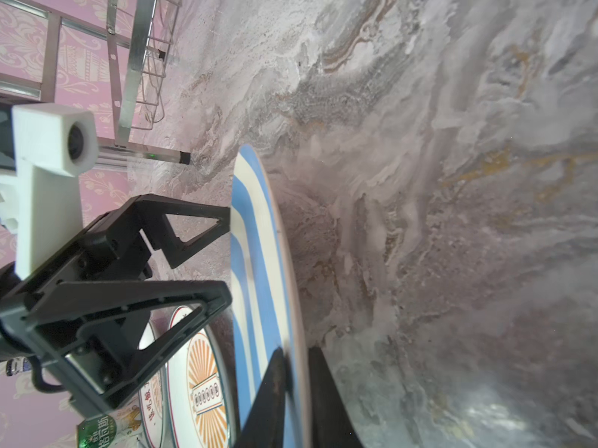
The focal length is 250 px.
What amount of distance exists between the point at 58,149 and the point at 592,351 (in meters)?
0.227

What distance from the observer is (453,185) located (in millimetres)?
108

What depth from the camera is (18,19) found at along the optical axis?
1.423 ft

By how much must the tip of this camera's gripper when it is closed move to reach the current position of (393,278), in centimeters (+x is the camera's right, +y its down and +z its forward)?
(5.0, -2.3, 3.4)

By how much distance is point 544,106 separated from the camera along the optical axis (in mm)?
87

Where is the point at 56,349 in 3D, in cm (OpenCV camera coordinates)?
(-10.3, 5.0, 10.6)

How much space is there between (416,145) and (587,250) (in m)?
0.068

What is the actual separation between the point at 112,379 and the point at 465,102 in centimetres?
20.3

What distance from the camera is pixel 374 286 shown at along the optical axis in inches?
5.40

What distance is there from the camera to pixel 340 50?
0.500ft

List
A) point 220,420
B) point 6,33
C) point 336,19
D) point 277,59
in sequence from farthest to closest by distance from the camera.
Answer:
point 6,33 > point 220,420 > point 277,59 > point 336,19

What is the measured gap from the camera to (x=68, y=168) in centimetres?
12.9

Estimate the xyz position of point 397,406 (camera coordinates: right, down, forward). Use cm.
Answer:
(4.9, 8.5, 12.8)

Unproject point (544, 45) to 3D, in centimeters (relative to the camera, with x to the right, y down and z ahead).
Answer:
(8.5, -5.8, 8.7)

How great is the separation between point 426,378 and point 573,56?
12.7 centimetres

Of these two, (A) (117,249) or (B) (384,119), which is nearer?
(B) (384,119)

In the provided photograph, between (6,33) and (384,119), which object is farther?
(6,33)

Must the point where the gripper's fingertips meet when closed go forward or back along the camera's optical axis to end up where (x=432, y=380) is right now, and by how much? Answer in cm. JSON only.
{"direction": "forward", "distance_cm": 2.1}

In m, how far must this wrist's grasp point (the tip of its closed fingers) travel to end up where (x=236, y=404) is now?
0.163

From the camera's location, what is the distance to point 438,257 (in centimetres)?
11.3

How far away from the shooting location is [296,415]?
74 millimetres

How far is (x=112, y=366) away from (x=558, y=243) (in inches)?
7.74

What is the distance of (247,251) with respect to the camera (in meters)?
0.169

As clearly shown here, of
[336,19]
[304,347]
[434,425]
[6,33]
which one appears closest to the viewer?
[304,347]

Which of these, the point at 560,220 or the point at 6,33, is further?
the point at 6,33

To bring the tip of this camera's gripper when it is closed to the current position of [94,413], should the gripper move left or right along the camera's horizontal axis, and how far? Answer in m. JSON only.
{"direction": "left", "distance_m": 0.101}

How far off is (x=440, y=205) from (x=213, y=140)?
0.255 meters
